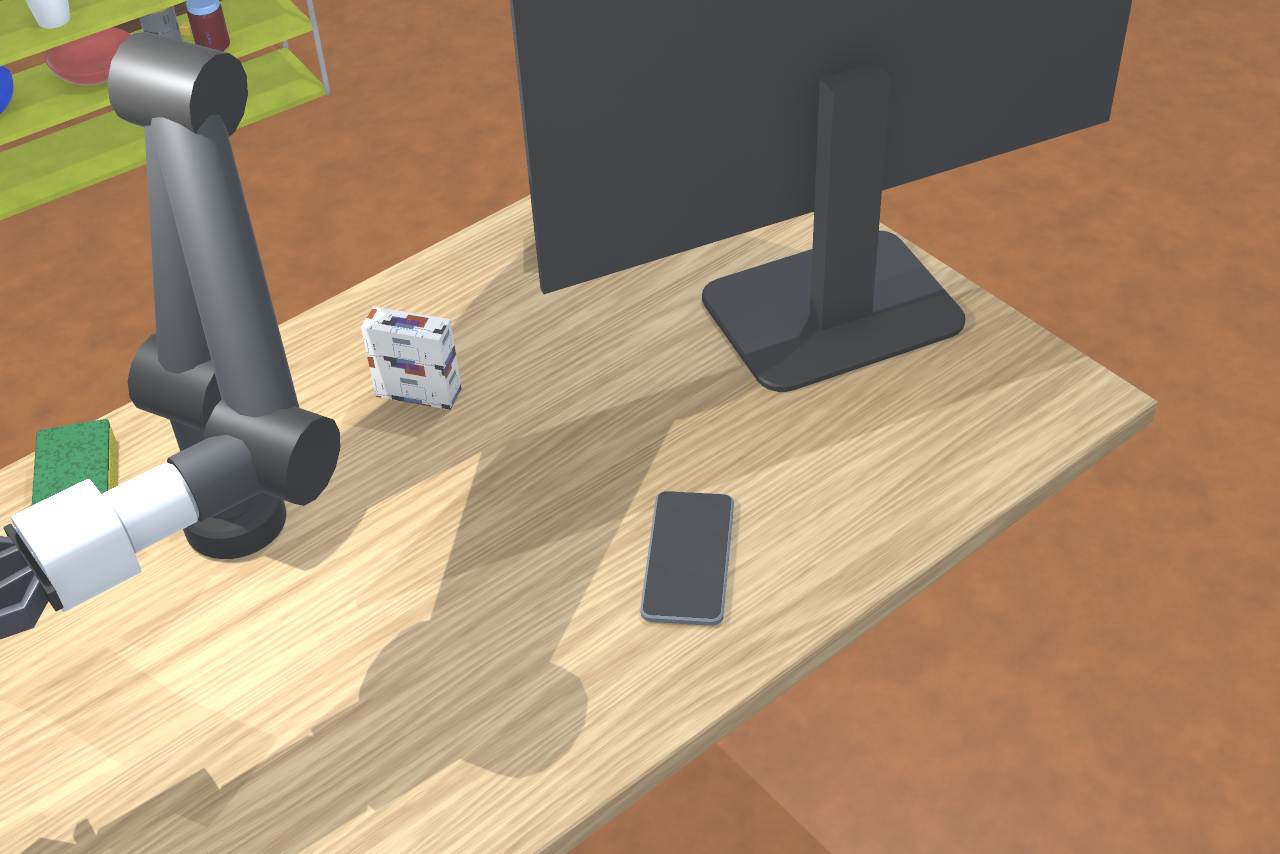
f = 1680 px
What's the distance between the box at column 412, row 357 and the monitor at column 787, row 140, in meters? No need to be exact. 0.4 m
So which is further, pixel column 58, row 163 or the monitor at column 787, row 140? Pixel column 58, row 163
Estimate the distance that separates pixel column 1261, row 634 and the phone at column 688, row 558. Use meters. No need to be exact. 1.3 m
Compute the depth of pixel column 88, row 445 in camera coordinates. Use meters. No need to be exact. 1.5 m
